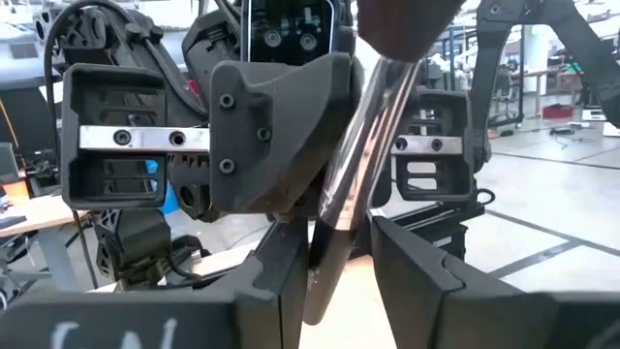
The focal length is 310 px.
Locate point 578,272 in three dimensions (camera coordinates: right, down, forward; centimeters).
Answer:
(142.3, 51.2, 165.8)

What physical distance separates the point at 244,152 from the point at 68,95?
7.1 cm

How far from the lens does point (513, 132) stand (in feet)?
15.873

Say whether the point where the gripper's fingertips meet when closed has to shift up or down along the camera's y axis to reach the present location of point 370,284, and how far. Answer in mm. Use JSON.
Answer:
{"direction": "down", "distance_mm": 143}

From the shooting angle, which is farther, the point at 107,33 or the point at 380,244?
the point at 107,33

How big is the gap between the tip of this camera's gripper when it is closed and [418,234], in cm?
52.1

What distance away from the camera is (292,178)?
0.093 m

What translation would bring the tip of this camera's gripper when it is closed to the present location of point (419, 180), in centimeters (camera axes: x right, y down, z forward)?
(4.8, -1.7, 6.1)

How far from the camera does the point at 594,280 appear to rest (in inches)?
62.72

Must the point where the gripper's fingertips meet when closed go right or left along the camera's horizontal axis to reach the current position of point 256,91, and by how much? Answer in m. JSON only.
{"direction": "left", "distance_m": 0.030}

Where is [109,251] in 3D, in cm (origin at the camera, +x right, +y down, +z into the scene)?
(-26.5, 9.7, 40.6)

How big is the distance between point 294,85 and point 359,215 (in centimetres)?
4.1

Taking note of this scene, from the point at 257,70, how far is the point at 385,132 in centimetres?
6.3

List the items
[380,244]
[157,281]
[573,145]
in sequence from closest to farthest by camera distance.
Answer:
1. [380,244]
2. [157,281]
3. [573,145]

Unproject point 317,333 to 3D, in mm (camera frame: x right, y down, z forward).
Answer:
(6, 194, 389)

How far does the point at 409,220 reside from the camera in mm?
619

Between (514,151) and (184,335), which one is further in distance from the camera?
(514,151)

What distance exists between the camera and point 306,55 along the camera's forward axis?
16.3 cm

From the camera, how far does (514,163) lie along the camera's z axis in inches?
146.01

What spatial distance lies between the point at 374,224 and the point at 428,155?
7.5 cm

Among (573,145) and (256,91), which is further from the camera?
(573,145)

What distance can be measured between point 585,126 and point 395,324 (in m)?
6.129

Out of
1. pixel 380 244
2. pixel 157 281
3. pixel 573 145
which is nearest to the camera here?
pixel 380 244

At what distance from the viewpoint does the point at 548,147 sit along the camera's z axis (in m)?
3.954

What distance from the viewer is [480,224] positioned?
2.347 meters

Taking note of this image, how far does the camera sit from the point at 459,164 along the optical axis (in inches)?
6.48

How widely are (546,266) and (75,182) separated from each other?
87.62 inches
